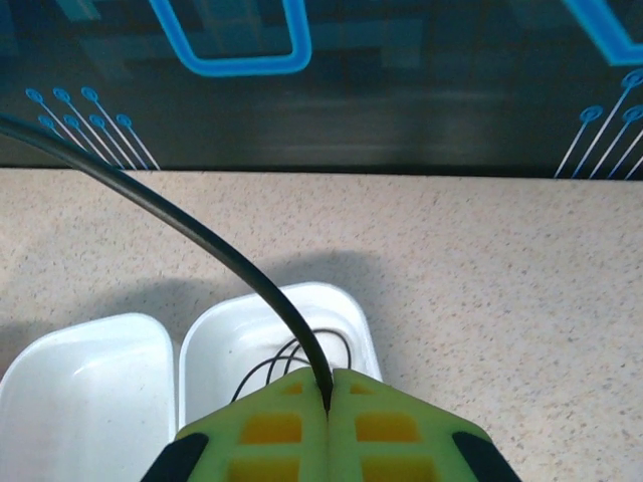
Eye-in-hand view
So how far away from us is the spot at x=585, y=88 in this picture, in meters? The camera is 0.346 meters from the spot at x=585, y=88.
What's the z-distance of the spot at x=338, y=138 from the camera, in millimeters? It's about 441 millimeters away.
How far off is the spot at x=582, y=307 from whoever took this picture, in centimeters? I'd estimate 36.9 centimeters.
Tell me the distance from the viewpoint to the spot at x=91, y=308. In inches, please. Its depth is about 17.5 inches.
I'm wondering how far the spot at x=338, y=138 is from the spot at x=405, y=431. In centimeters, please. Close to 40.1 centimeters.
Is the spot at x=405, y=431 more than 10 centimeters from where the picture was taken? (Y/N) N
